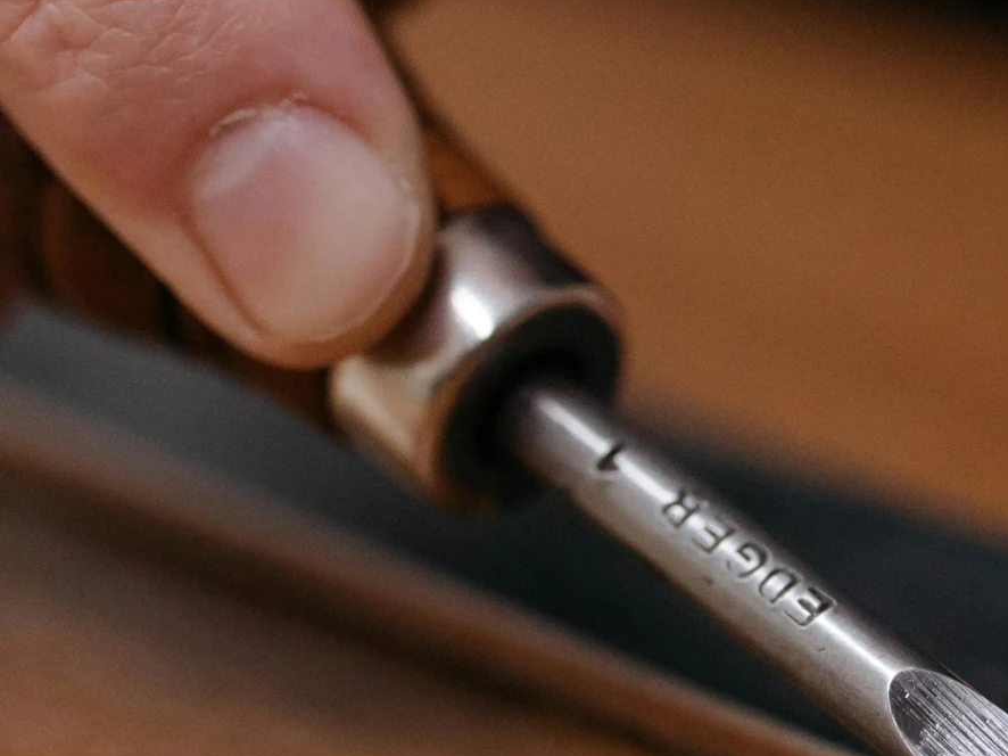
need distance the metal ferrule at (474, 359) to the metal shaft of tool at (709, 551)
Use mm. Close to 20 millimetres.
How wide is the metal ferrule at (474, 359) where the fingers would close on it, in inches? My estimate is 0.7 inches.
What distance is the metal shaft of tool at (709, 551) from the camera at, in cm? That's 25.2 centimetres.
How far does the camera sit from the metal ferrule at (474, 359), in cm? Roughly 25.7 centimetres from the viewpoint.
